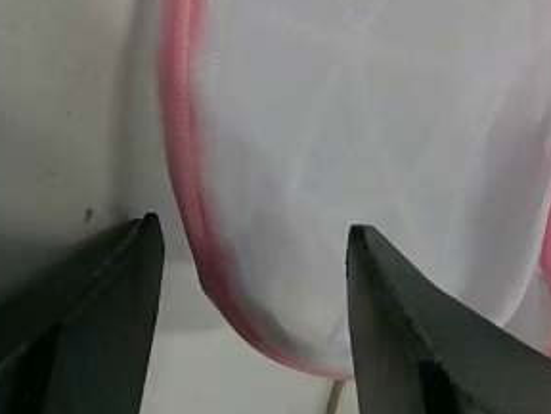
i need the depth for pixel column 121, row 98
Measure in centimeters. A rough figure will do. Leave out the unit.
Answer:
13
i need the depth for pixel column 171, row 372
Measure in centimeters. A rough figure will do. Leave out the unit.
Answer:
19
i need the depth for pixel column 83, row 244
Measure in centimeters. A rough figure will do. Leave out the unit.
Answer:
13
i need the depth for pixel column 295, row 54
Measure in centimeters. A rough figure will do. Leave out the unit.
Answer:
16
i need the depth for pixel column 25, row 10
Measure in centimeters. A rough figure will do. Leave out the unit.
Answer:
10
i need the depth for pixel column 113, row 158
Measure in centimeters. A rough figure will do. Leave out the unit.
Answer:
13
